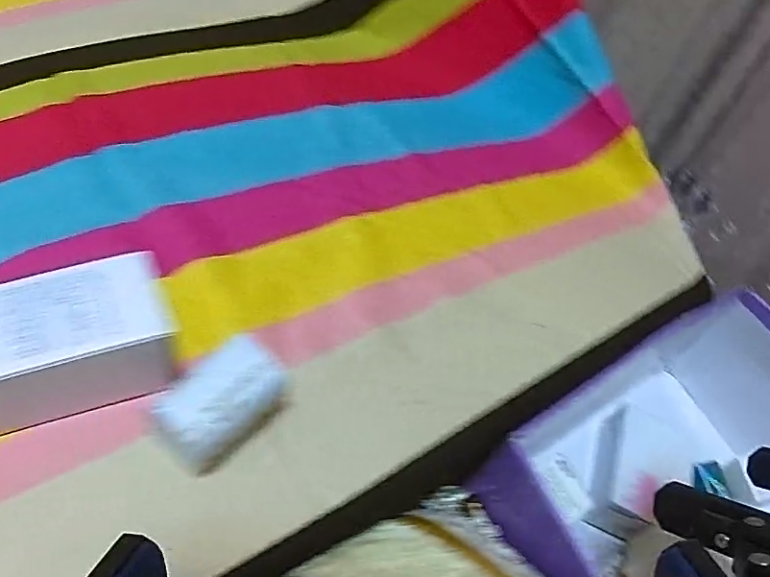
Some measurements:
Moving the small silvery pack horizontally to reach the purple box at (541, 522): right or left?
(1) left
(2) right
(2) right

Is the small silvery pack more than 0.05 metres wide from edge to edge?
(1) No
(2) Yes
(1) No

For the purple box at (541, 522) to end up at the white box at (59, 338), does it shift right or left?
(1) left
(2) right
(1) left

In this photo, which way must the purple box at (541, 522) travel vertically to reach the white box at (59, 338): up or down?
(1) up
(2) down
(1) up

